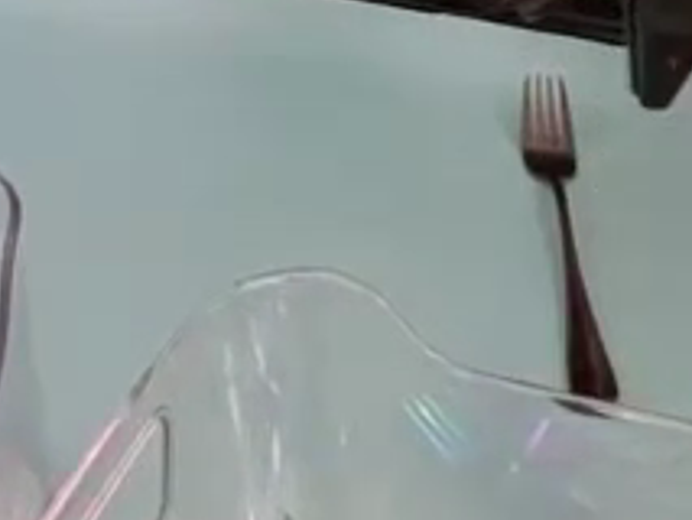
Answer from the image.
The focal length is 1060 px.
Give me the range from the camera to the dark fork at pixel (570,235). Report lengths in inches.
~18.0 in
Now find how far the point at (566,498) is from the point at (154,4). Report lengths in inches.
~13.7 in
how far apart the point at (596,446) and the dark fork at pixel (570,235)
Report lengths in inches.
~4.6 in
Of the point at (384,121) and the point at (417,297), which lies nearer to the camera?
the point at (417,297)
The point at (154,4) is how far from the camera? Report lengths in inches.
~22.8 in
how far the point at (160,190) from the point at (417,297)
Report lengths in inches.
~4.7 in
